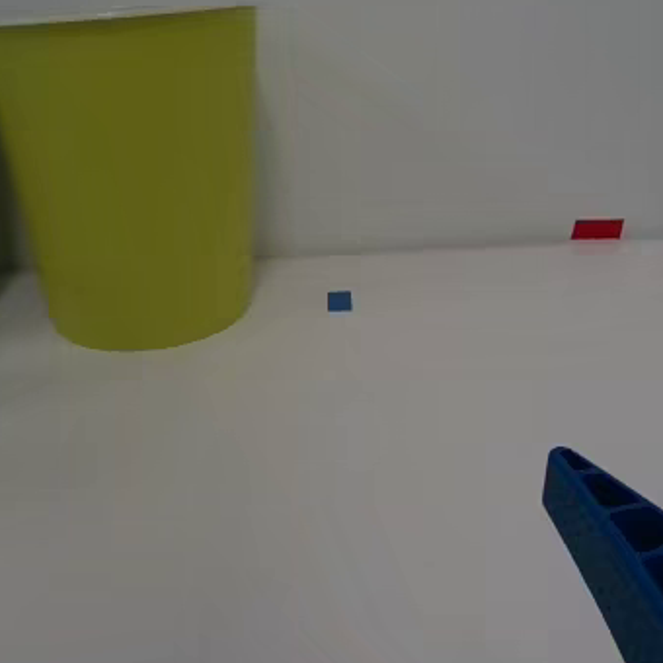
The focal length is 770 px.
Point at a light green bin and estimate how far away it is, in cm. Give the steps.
Position in the image: (135, 174)
Opposite edges: (18, 191), (252, 173)
Span in pixels = √((252 - 18)² + (191 - 173)²) = 235 px
Real span ≈ 16.3 cm
Distance = focal length · real span / span in pixels = 770 · 16.3 / 235 = 53.4 cm
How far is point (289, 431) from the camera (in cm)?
43.7
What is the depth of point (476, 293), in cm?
60.0
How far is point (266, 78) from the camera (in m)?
0.646
